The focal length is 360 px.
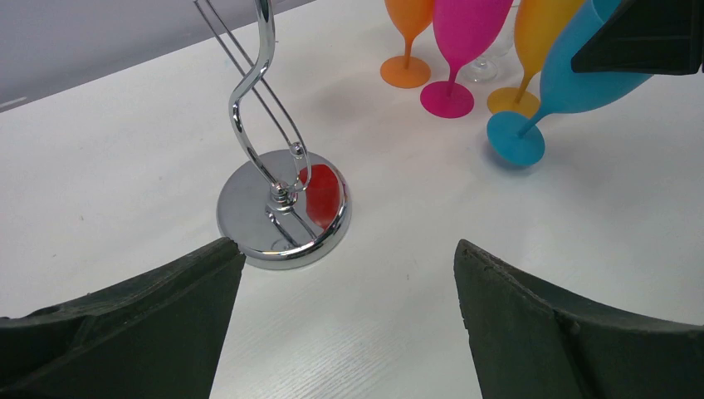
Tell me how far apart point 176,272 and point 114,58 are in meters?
0.609

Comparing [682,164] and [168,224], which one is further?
[682,164]

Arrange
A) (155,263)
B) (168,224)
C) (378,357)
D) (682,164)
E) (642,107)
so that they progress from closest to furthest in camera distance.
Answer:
(378,357) → (155,263) → (168,224) → (682,164) → (642,107)

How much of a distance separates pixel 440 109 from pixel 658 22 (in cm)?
27.3

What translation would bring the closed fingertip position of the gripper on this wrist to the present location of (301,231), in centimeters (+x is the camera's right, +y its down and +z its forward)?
(-5.2, 1.2, 22.0)

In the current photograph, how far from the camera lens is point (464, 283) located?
13.3cm

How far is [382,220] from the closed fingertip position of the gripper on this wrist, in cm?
24.9

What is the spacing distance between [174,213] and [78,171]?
14.7 cm

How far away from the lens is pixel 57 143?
457mm

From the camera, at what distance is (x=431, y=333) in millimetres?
331

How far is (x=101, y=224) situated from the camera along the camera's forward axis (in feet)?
1.287

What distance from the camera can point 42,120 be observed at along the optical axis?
1.570ft

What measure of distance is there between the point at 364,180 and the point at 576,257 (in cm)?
24.1

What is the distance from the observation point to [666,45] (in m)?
0.232

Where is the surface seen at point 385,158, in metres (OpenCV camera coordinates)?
(0.035, -0.056, 0.445)

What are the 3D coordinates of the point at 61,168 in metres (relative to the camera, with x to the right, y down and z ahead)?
(-0.361, -0.043, 0.434)

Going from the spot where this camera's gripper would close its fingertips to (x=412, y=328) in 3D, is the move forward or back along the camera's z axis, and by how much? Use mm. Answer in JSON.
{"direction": "forward", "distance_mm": 184}

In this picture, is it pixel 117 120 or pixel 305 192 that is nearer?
pixel 305 192

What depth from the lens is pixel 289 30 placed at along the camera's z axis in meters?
0.592

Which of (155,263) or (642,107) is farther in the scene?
(642,107)

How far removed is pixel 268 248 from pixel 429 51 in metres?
0.403

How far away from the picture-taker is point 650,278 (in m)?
0.361

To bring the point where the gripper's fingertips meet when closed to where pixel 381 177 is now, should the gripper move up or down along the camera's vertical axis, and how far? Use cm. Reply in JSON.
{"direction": "up", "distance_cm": 4.8}

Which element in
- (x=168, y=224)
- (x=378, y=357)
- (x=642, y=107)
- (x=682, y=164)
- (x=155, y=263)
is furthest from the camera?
(x=642, y=107)

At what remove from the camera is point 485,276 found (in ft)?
0.361

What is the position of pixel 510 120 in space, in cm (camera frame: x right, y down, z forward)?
(18.0, -9.8, 42.0)

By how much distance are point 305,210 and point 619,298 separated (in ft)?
1.069
